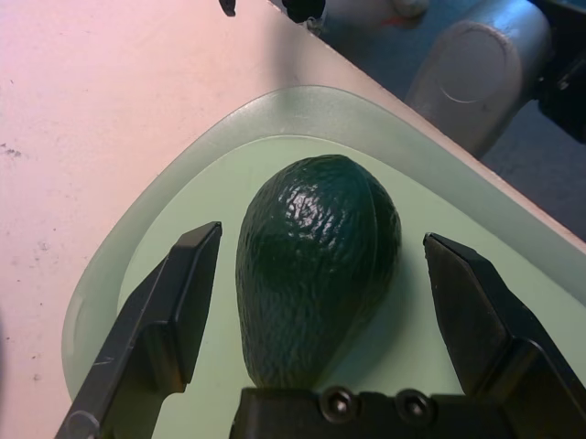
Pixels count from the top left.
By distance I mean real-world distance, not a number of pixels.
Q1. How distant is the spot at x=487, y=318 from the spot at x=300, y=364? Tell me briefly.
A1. About 0.059 meters.

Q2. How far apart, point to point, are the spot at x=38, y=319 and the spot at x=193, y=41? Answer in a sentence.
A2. My estimate is 0.191 meters.

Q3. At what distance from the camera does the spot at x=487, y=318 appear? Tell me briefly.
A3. 0.083 meters.

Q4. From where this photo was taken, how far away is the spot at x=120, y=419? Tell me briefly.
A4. 0.070 meters from the camera.

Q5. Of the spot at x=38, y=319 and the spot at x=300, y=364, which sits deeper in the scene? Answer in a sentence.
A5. That's the spot at x=38, y=319.

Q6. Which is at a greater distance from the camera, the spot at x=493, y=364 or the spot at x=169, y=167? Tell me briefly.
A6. The spot at x=169, y=167.

